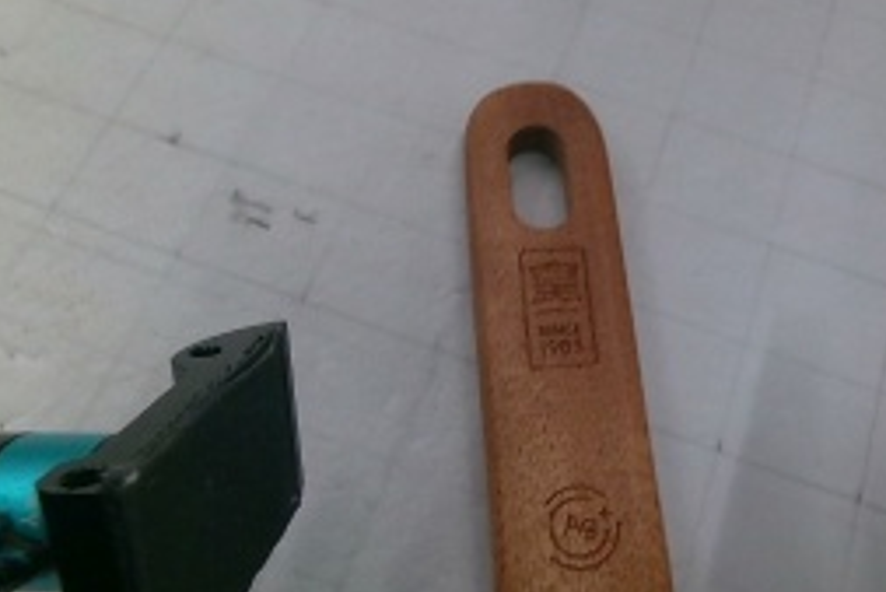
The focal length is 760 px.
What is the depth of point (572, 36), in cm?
14.9
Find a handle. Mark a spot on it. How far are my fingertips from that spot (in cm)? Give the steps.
Where the fingertips would meet: at (597, 375), depth ~ 11.4 cm
Handle: at (576, 506), depth ~ 10.9 cm
Ahead = object depth - fingertip depth = 10.9 - 11.4 = -0.5 cm
Right of the fingertips ~ -0.3 cm
Down from the fingertips ~ 1.9 cm
Total distance = sqrt(ahead**2 + right**2 + down**2) = sqrt((-0.5)**2 + (-0.3)**2 + 1.9**2) = 2.0 cm
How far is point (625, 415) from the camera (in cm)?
11.4
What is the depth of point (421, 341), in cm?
12.6
